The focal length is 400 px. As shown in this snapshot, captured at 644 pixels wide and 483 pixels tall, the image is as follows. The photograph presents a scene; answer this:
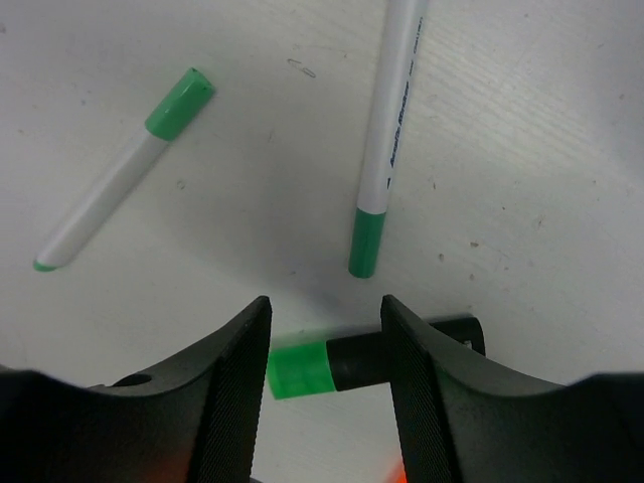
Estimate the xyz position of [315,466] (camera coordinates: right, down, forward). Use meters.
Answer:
(-0.008, 0.127, 0.228)

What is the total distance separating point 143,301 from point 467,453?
178 millimetres

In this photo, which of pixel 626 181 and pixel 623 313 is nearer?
pixel 626 181

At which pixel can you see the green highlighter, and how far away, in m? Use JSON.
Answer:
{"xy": [302, 370], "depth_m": 0.188}

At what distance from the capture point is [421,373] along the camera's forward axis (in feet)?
0.286

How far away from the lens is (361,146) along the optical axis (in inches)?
6.51

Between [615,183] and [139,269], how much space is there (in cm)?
21.7

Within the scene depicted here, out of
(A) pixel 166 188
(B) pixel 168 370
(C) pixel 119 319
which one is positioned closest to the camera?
(B) pixel 168 370

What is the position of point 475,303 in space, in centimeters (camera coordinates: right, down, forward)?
(6.9, 2.6, 18.7)

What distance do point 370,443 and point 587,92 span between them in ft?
0.651

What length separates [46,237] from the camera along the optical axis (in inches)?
7.38

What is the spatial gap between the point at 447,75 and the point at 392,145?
0.110ft

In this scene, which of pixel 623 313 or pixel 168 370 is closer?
pixel 168 370

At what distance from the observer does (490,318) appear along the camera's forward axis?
0.189 metres

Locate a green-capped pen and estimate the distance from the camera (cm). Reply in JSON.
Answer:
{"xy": [101, 207], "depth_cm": 17.7}

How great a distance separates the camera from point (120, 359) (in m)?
0.210

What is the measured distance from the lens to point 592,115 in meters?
0.156

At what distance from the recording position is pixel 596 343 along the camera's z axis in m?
0.191

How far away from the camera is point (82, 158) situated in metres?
0.174
